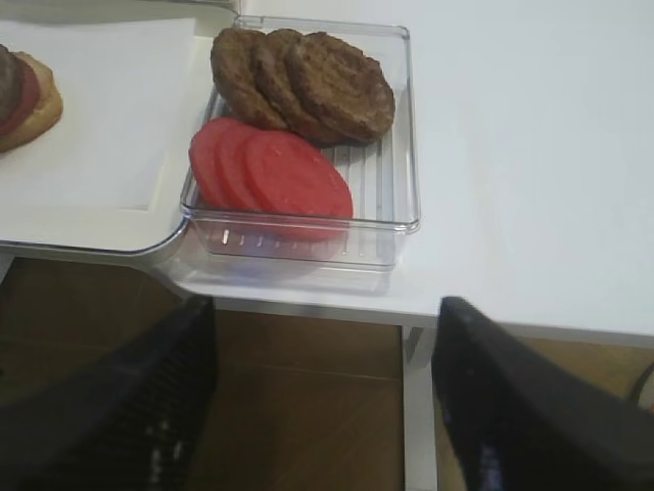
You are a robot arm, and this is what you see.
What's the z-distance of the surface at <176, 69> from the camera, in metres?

0.414 metres

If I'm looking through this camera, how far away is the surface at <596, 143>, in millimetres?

389 millimetres

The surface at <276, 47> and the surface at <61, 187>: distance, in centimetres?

17.4 centimetres

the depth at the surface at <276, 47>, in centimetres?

34.6 centimetres

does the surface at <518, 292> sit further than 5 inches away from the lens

yes

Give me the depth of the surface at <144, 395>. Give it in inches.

3.1 inches

